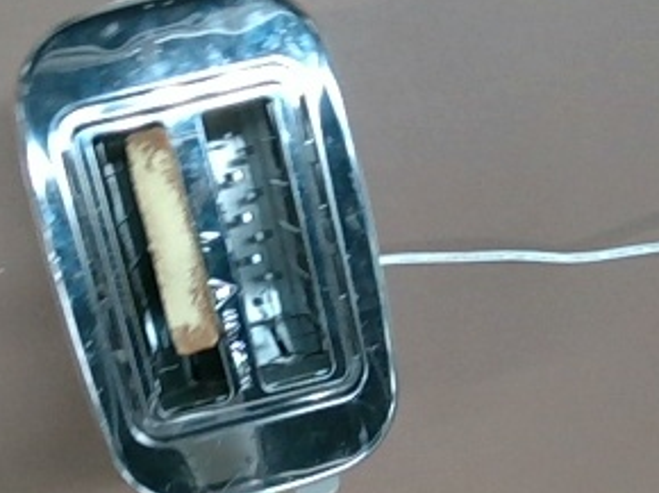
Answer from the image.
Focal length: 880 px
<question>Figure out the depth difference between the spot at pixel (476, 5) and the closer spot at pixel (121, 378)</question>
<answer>Around 188 mm, I think.</answer>
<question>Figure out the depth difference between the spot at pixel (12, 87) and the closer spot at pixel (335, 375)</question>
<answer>Around 126 mm, I think.</answer>
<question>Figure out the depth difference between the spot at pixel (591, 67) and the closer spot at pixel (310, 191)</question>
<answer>Around 198 mm, I think.</answer>
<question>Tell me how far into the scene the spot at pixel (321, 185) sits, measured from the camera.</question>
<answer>The camera is 427 mm from the spot at pixel (321, 185).</answer>
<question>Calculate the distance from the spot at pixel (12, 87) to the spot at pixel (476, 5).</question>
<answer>Straight line: 312 mm.</answer>
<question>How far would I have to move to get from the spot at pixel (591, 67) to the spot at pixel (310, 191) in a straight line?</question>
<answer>About 292 mm.</answer>
